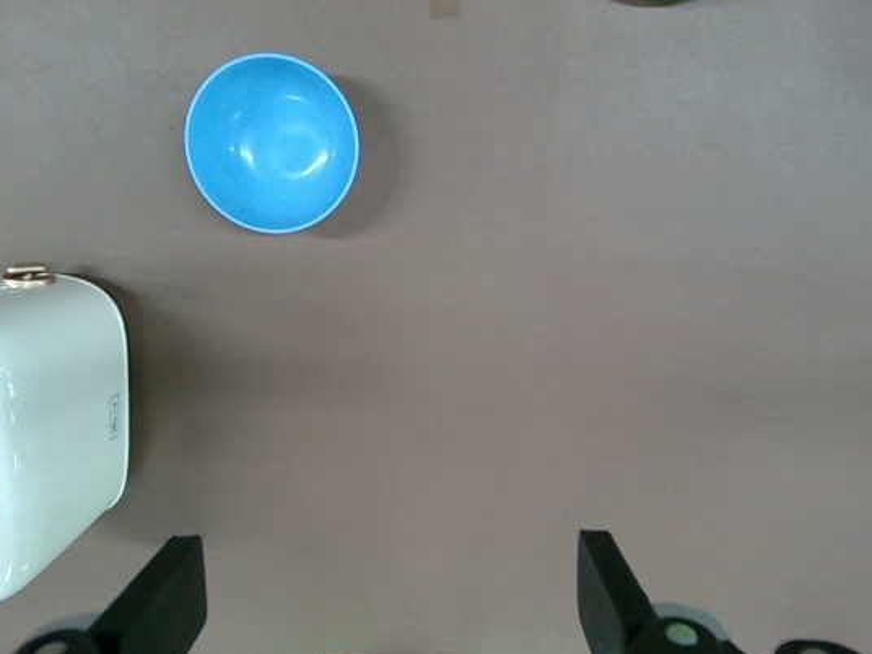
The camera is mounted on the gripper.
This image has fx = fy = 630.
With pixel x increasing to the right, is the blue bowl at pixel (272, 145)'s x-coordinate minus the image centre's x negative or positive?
negative
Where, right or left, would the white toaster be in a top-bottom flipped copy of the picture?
left
